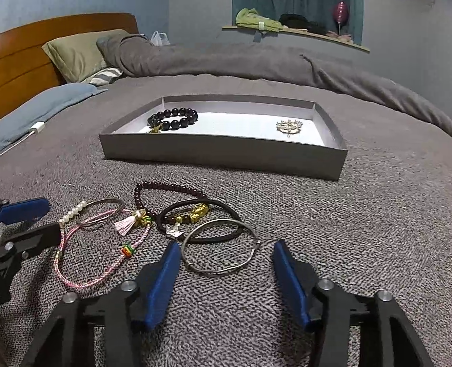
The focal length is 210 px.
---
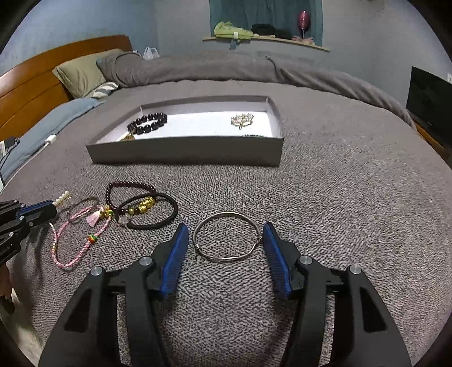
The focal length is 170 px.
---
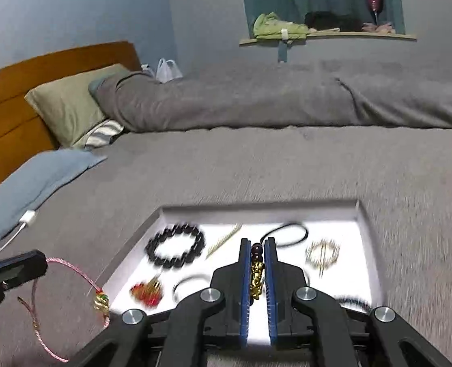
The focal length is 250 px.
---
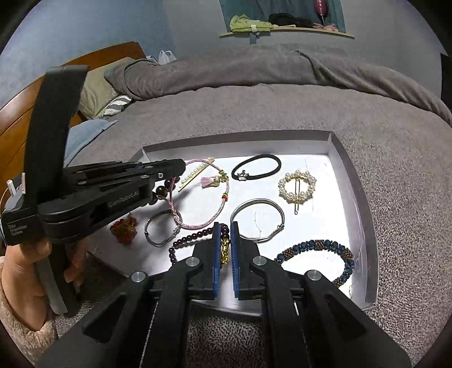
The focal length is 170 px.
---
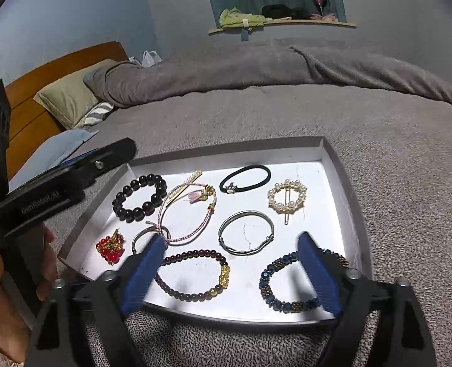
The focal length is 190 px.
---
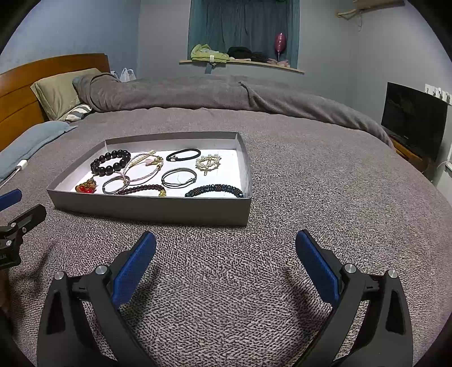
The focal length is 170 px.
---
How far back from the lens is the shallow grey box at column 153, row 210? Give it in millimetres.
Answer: The camera is separated from the shallow grey box at column 153, row 210 by 163 mm.
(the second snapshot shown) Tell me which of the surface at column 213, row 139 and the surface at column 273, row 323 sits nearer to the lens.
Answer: The surface at column 213, row 139 and the surface at column 273, row 323 differ in depth, and the closer of them is the surface at column 273, row 323.
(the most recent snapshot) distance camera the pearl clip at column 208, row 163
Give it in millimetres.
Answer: From where the picture was taken, the pearl clip at column 208, row 163 is about 278 mm away.
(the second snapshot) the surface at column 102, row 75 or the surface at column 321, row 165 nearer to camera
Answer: The surface at column 102, row 75 and the surface at column 321, row 165 differ in depth, and the closer of them is the surface at column 321, row 165.
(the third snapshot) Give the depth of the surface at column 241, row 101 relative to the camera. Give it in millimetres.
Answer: Along the camera's viewing axis, the surface at column 241, row 101 is 785 mm out.
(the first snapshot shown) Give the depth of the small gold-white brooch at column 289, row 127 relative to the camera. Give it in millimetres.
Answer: The z-distance from the camera to the small gold-white brooch at column 289, row 127 is 305 mm.
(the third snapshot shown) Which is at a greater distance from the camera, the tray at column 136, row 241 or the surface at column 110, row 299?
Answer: When the tray at column 136, row 241 and the surface at column 110, row 299 are compared by camera distance, the farther is the tray at column 136, row 241.
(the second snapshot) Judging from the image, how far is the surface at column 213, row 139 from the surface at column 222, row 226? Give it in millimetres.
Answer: The real-world distance between the surface at column 213, row 139 and the surface at column 222, row 226 is approximately 95 mm.
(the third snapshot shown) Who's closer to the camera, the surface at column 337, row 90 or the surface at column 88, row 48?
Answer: Comparing the surface at column 337, row 90 with the surface at column 88, row 48, the nearer to the camera is the surface at column 337, row 90.
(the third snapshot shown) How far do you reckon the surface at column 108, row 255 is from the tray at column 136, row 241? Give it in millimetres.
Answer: The distance of the surface at column 108, row 255 from the tray at column 136, row 241 is about 70 mm.
